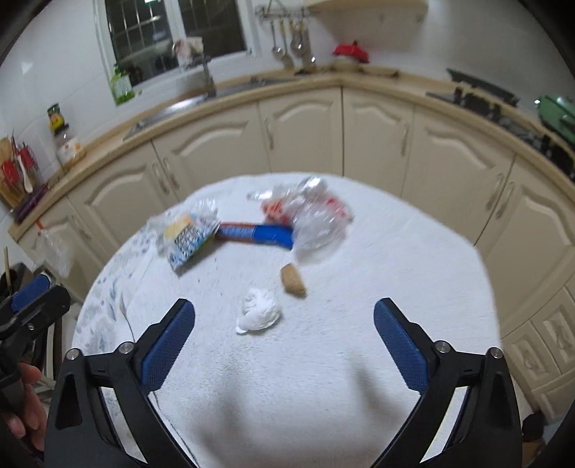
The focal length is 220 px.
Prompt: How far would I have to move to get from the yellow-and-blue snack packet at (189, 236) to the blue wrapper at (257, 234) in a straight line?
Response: Roughly 8.5 centimetres.

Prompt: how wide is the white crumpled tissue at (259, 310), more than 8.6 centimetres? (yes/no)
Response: no

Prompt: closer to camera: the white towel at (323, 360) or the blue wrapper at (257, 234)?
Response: That's the white towel.

